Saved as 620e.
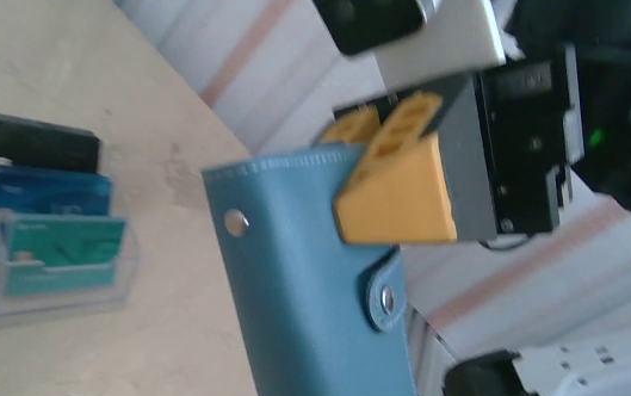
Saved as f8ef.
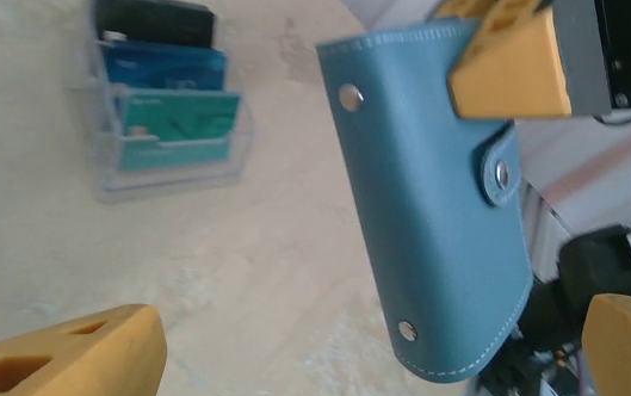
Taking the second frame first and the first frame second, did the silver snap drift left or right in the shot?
left

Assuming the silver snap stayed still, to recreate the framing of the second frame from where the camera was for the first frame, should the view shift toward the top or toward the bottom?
toward the bottom

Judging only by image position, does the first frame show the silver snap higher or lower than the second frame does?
lower

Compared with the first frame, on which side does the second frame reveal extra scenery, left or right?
left

